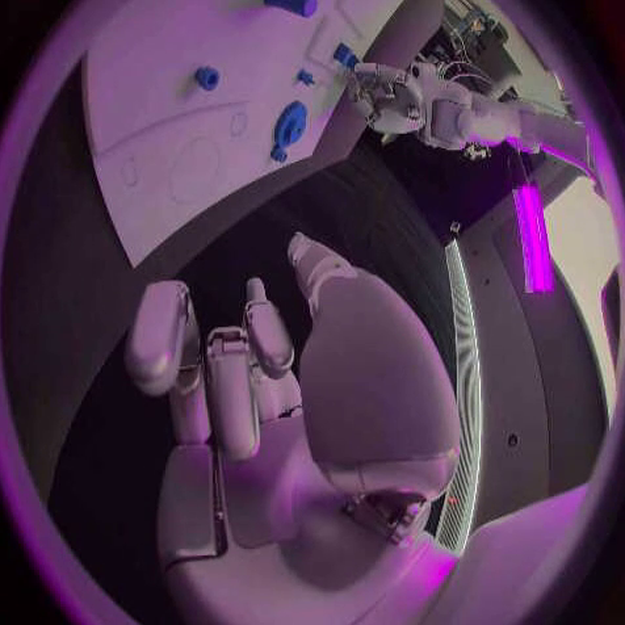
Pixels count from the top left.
camera range to the spot at [193, 192]: 14.9 centimetres.
camera range to the spot at [248, 141]: 16.9 centimetres.
camera range to the spot at [251, 143]: 17.5 centimetres.
camera range to the spot at [265, 175]: 27.1 centimetres.
camera range to the spot at [407, 162]: 181.9 centimetres.
camera range to the spot at [419, 234]: 168.6 centimetres.
distance camera to the spot at [441, 324]: 134.1 centimetres.
